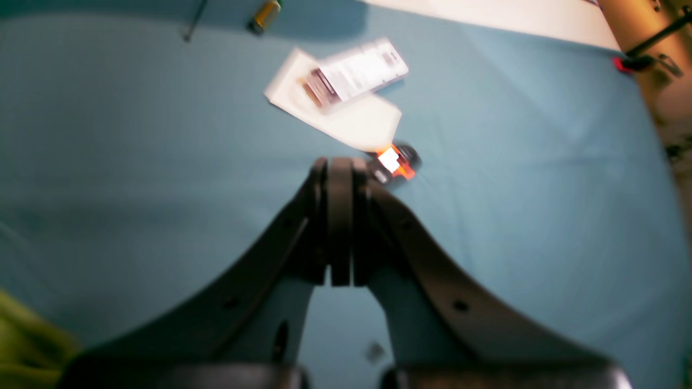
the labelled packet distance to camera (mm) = 331
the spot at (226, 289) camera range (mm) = 60
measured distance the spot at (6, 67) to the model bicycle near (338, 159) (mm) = No model bicycle in view.
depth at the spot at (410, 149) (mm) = 324
